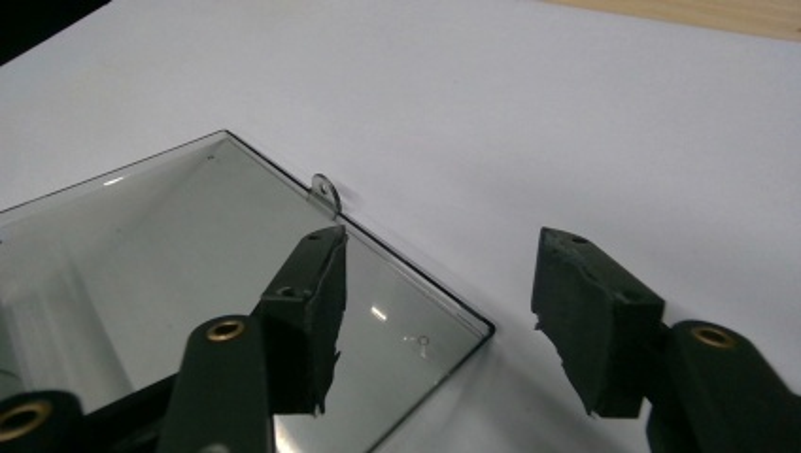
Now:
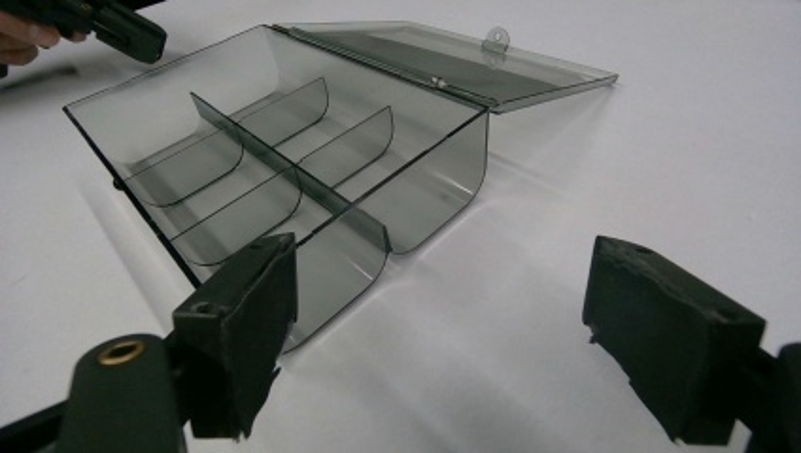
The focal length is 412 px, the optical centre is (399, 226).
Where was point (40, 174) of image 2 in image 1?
out of view
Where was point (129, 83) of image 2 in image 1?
out of view
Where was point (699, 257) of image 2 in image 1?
out of view
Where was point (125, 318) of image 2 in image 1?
out of view
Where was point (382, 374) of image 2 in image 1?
out of view
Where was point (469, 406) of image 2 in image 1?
out of view
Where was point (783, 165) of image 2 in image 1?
out of view
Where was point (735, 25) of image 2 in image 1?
[748, 135]
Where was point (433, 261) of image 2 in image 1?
out of view
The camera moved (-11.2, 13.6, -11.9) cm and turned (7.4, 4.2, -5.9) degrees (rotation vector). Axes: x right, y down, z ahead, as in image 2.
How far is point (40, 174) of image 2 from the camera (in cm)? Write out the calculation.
In image 1: out of view, so can't triangulate
Depth ≈ 25.8 cm
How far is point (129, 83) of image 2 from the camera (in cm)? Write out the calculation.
In image 1: out of view, so can't triangulate
Depth ≈ 22.5 cm
